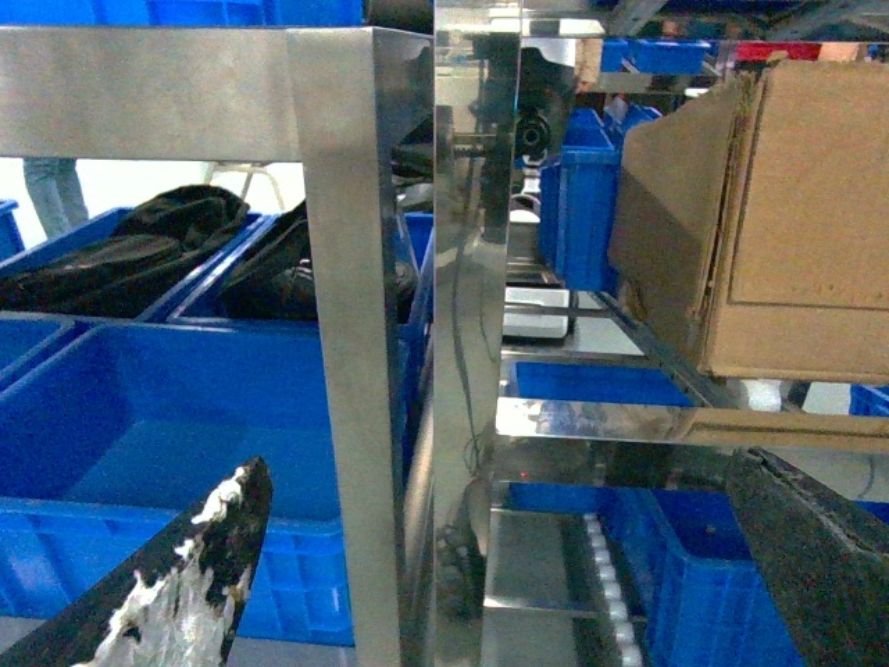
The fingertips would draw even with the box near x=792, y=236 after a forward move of 25.5cm.
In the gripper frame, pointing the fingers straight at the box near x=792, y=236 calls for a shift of 19.9cm right and 4.8cm down.
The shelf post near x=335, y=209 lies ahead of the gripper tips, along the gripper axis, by 19.4cm.
